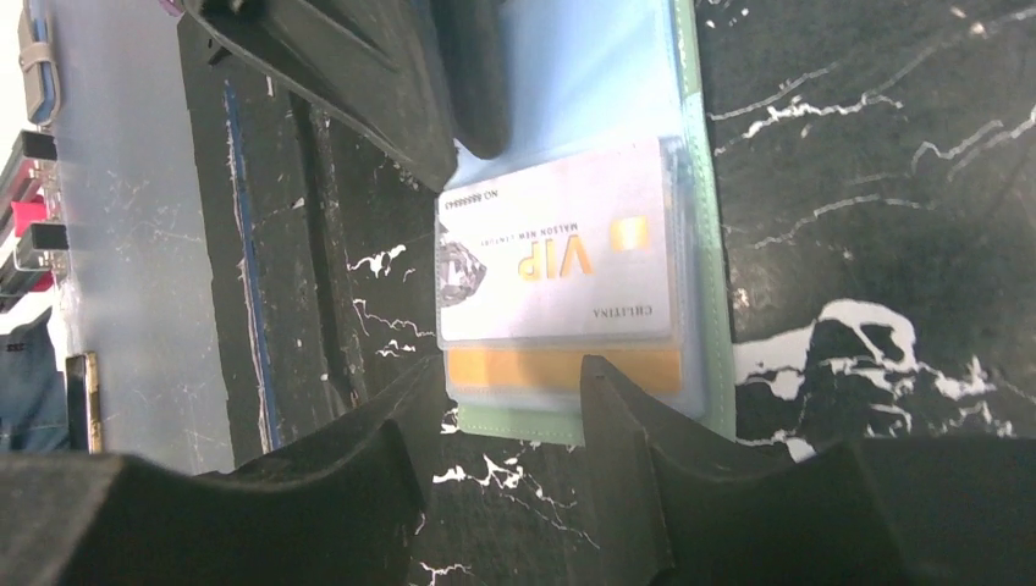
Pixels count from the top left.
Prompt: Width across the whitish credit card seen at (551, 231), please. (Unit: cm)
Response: About 5 centimeters.

